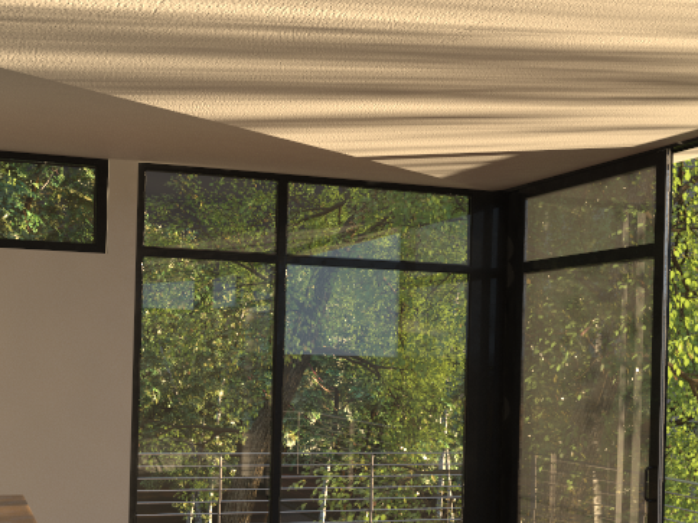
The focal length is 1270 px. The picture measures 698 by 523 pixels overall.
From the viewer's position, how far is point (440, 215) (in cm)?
755

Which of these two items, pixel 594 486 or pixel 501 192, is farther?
pixel 501 192

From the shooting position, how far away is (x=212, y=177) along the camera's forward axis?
718 cm

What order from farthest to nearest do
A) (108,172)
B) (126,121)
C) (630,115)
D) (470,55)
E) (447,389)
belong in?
(447,389)
(108,172)
(630,115)
(126,121)
(470,55)

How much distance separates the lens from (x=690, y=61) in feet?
11.1

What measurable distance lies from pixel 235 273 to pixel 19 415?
137 cm

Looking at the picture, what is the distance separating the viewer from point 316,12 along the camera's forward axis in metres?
2.37

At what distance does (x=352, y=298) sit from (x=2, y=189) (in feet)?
6.41

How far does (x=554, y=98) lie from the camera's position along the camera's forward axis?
3851mm

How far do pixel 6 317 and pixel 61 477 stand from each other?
2.84ft

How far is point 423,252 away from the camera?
24.6 feet

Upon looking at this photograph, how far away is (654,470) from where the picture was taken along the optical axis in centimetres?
579

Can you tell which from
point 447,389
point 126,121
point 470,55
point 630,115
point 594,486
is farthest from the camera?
point 447,389

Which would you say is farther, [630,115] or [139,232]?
[139,232]

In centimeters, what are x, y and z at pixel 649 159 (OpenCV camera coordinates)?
(143, -49, 600)

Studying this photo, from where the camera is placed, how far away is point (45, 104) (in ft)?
11.3

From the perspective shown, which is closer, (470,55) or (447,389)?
(470,55)

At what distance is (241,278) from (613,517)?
245cm

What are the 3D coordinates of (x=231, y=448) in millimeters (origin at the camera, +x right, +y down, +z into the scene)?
(-645, 1039, 7107)

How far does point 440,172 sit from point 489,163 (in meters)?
0.28

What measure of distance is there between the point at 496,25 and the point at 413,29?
180 millimetres

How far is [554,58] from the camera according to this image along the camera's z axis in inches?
123

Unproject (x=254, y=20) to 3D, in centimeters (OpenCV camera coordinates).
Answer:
(-17, -44, 239)
